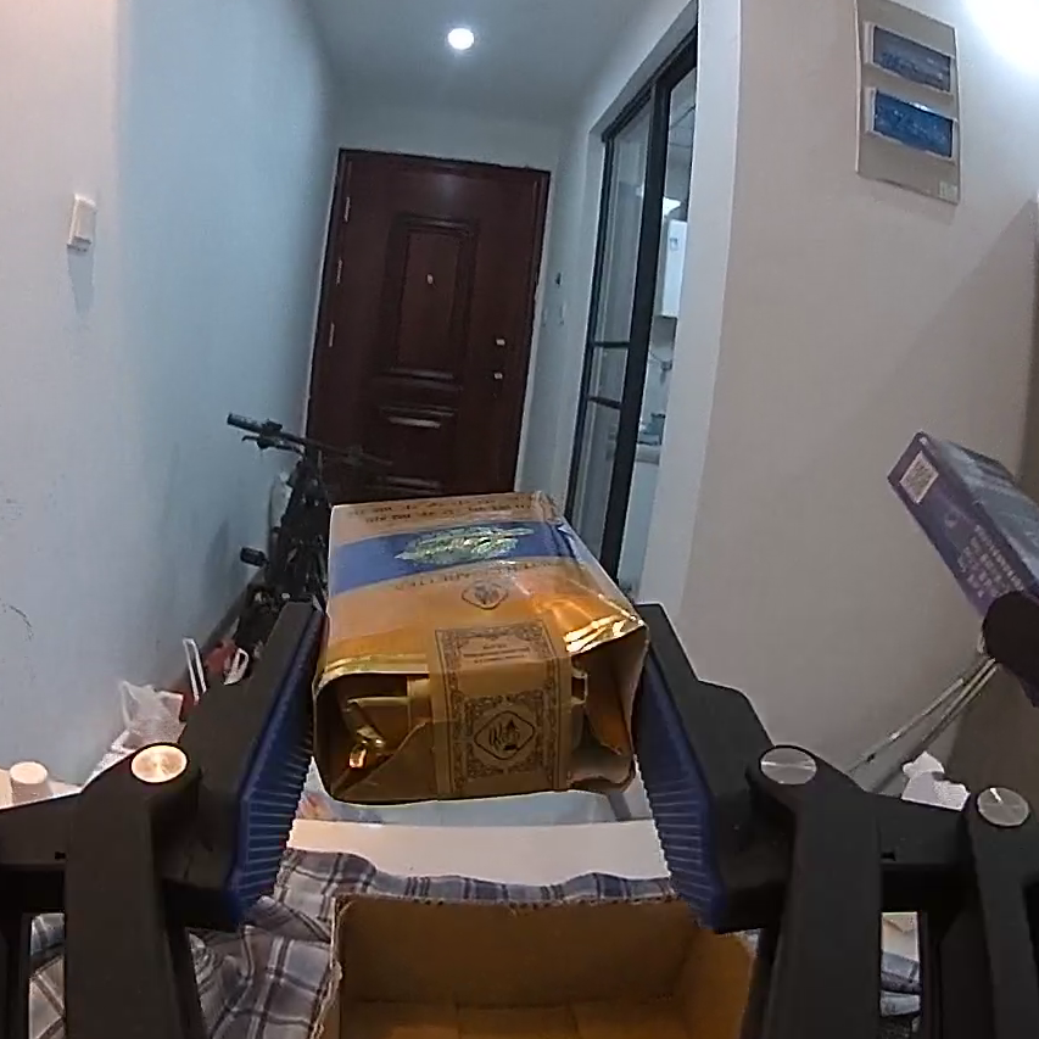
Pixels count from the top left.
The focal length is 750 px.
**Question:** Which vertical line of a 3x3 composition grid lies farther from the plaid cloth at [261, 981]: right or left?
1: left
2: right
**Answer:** 2

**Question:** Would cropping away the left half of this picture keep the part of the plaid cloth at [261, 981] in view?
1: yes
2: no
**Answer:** 2

